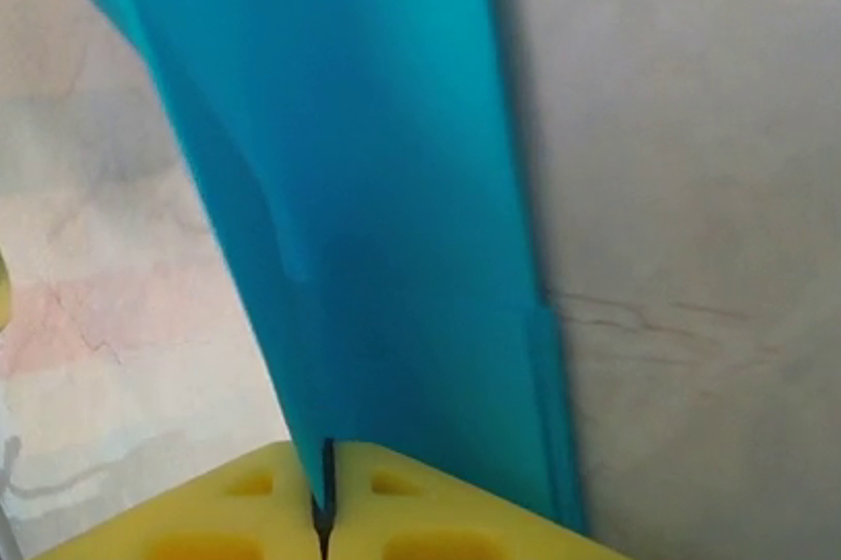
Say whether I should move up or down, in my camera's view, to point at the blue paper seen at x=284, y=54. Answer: Up.
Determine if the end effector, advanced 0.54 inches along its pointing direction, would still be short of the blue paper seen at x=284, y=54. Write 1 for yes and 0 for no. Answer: 1
